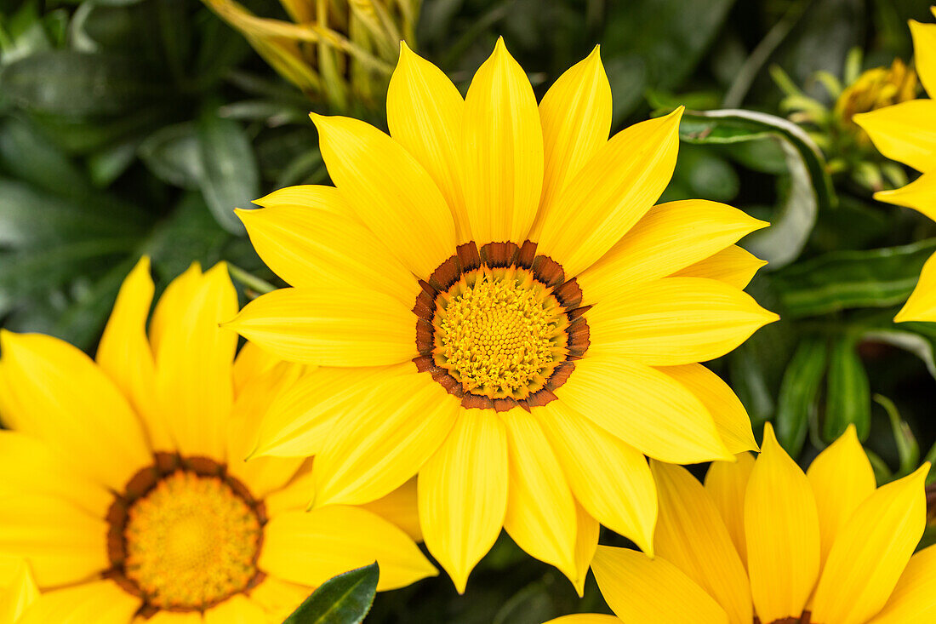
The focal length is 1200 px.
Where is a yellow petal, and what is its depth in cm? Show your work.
Pixel: (501, 151)
Opposite edges: (501, 38), (501, 241)
Apparent size = 241 - 38 = 203 px
True size: about 3.0 cm
Depth = focal length * true size / apparent size = 1200 * 3.0 / 203 = 17.7 cm
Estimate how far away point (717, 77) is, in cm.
25.0
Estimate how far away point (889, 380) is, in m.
0.242
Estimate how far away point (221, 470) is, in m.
0.215
